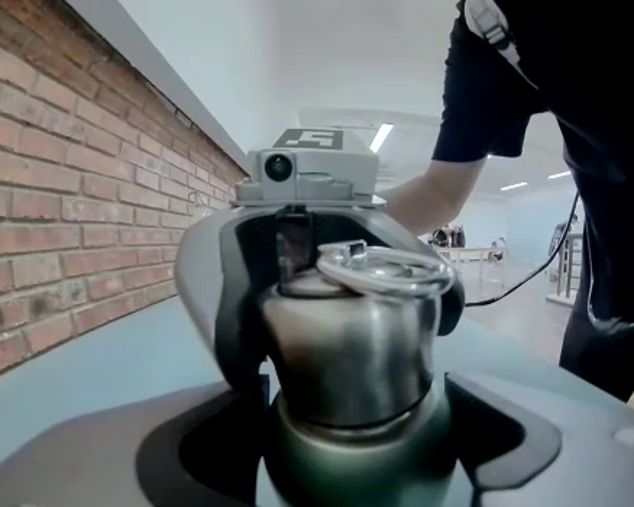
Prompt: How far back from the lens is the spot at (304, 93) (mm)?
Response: 1720 mm

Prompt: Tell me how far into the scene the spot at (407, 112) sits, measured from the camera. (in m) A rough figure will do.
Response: 1.69 m

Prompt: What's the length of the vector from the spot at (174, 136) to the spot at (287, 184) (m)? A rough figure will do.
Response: 0.85 m

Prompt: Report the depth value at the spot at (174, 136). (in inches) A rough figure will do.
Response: 28 in

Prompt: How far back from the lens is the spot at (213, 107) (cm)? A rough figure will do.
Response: 74 cm

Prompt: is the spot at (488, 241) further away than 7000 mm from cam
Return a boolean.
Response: false

